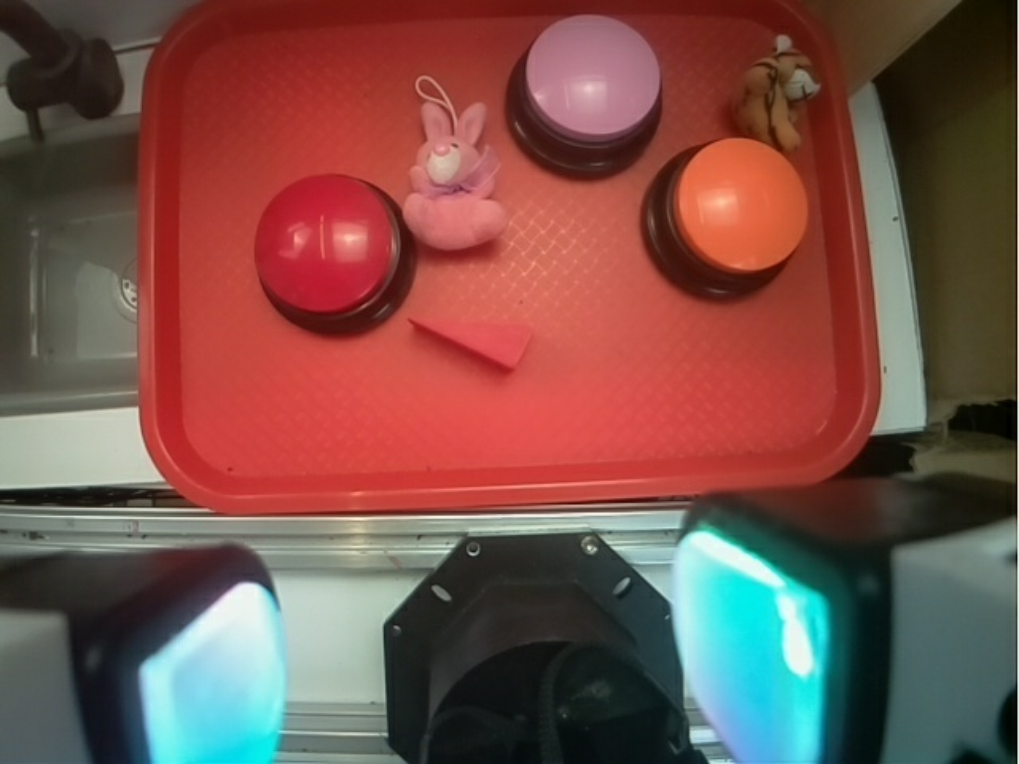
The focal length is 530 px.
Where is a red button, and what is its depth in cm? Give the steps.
Position in the image: (328, 247)
Endpoints: (328, 174), (328, 327)
Apparent span = 327 - 174 = 153 px
Physical span ≈ 8.1 cm
Depth = focal length * physical span / apparent span = 530 * 8.1 / 153 = 28.1 cm
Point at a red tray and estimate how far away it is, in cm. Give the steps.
Position in the image: (193, 428)
Endpoints: (139, 257), (865, 257)
Apparent span = 865 - 139 = 726 px
Physical span ≈ 41.7 cm
Depth = focal length * physical span / apparent span = 530 * 41.7 / 726 = 30.4 cm
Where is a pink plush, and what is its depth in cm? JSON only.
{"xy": [454, 187], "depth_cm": 27.3}
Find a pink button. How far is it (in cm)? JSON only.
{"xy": [593, 80], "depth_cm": 26.6}
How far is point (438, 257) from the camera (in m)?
0.300
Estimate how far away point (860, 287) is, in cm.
29.0
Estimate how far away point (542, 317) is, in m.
0.301
